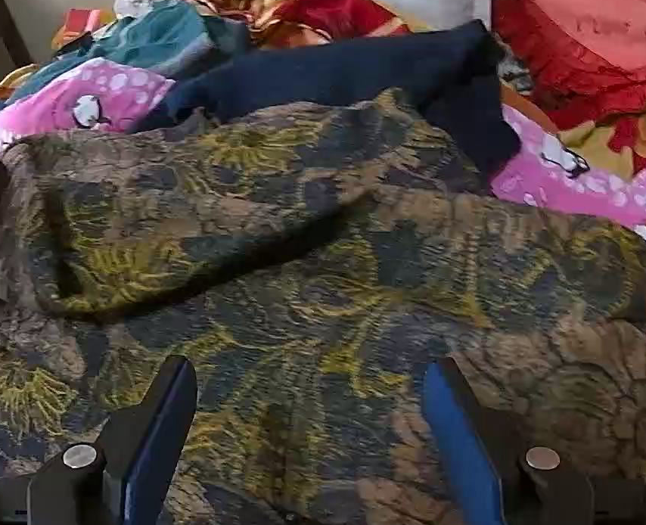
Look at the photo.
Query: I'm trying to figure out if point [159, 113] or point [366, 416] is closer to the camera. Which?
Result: point [366, 416]
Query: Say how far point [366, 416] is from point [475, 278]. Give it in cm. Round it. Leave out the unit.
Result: 7
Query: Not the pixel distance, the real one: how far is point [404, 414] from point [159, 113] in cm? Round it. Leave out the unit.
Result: 32
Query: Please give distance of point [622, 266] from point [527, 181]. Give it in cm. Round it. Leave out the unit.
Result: 18
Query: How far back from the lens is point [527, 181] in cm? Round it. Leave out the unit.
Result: 31
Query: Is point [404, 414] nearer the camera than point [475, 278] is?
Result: Yes
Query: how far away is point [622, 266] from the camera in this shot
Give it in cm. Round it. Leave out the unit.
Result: 15
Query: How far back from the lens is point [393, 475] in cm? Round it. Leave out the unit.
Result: 13
